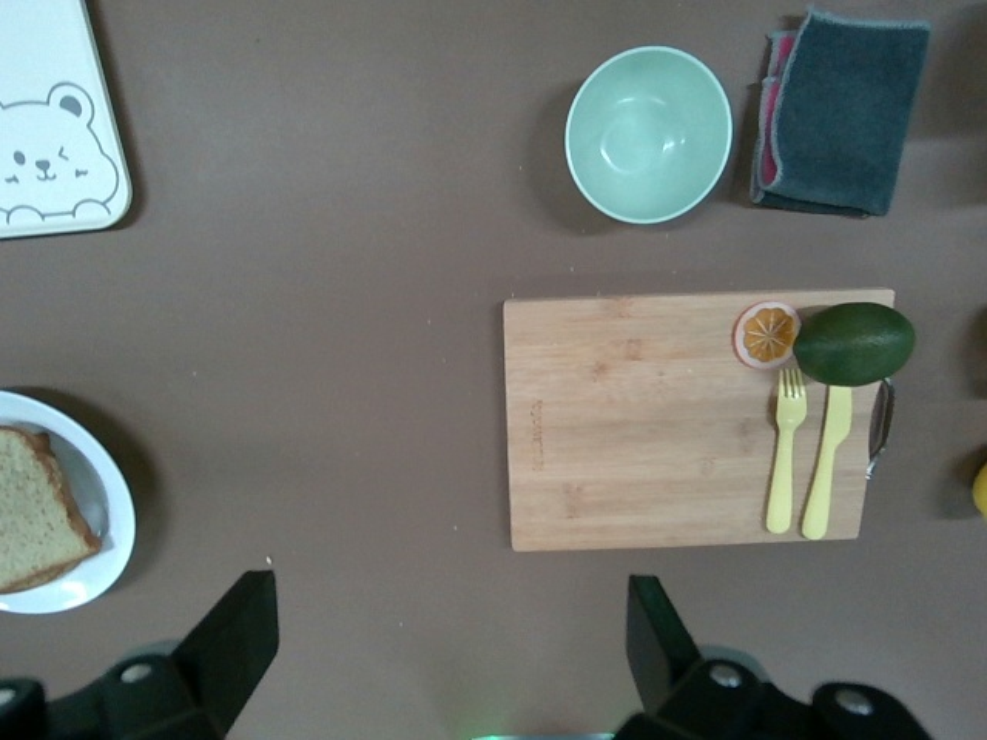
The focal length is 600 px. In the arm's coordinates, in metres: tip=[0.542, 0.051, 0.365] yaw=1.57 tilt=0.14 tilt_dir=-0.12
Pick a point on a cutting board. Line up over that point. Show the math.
Cutting board: at (642, 424)
Spot straight below the gripper: (487, 335)
Offset right in the image: about 0.136 m
Offset up in the image: about -0.079 m
Image right, in the arm's axes = (cos(yaw), sin(yaw)) = (cos(1.57), sin(1.57)) = (0.001, 1.000)
Image up, in the arm's axes = (-sin(yaw), cos(yaw)) = (-1.000, 0.001)
Move = offset right * image right + offset up * image up = 0.136 * (0.001, 1.000) + (-0.079) * (-1.000, 0.001) = (0.079, 0.136) m
New position = tip + move = (0.542, 0.051) + (0.079, 0.136) = (0.621, 0.187) m
Distance to move = sqrt(0.079^2 + 0.136^2) = 0.157 m
Lined up to begin with (within 0.02 m)? 0.157 >= 0.02, so no
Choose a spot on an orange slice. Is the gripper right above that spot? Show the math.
Orange slice: at (765, 330)
Spot straight below the gripper: (487, 335)
Offset right in the image: about 0.235 m
Offset up in the image: about 0.006 m
Image right, in the arm's axes = (cos(yaw), sin(yaw)) = (cos(1.57), sin(1.57)) = (0.001, 1.000)
Image up, in the arm's axes = (-sin(yaw), cos(yaw)) = (-1.000, 0.001)
Move = offset right * image right + offset up * image up = 0.235 * (0.001, 1.000) + 0.006 * (-1.000, 0.001) = (-0.006, 0.235) m
New position = tip + move = (0.542, 0.051) + (-0.006, 0.235) = (0.536, 0.286) m
Distance to move = sqrt((-0.006)^2 + 0.235^2) = 0.235 m
Lined up (within 0.02 m)? 0.235 >= 0.02, so no
